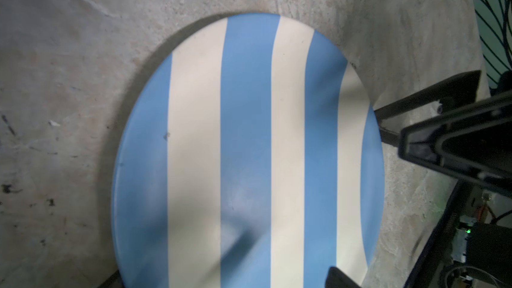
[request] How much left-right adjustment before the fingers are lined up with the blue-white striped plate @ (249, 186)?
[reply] 0.013 m to the right
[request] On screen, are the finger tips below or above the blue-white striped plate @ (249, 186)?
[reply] below
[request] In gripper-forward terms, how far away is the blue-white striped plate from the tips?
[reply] 0.037 m
